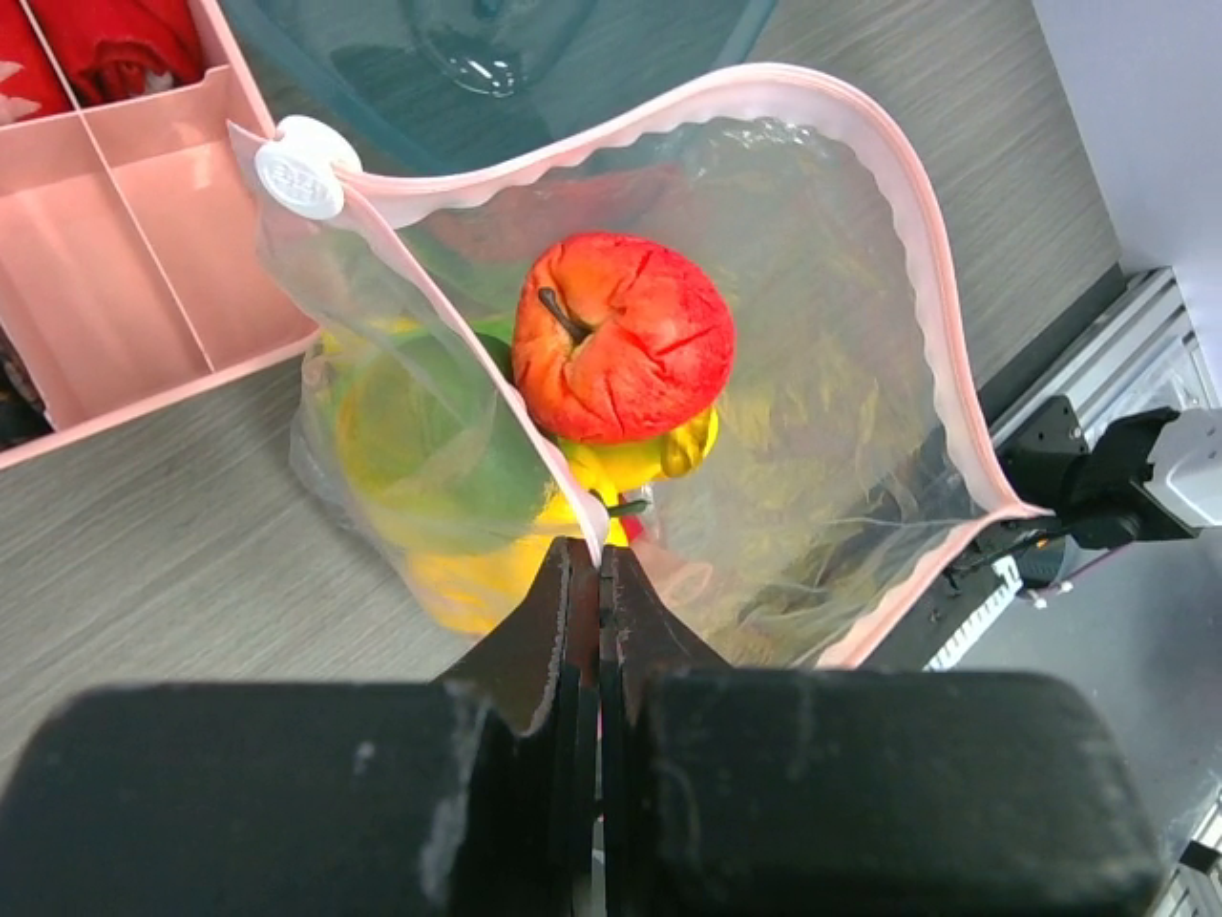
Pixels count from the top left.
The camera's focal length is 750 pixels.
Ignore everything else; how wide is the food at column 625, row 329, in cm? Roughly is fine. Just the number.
6

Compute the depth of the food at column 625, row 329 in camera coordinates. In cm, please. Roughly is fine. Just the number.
20

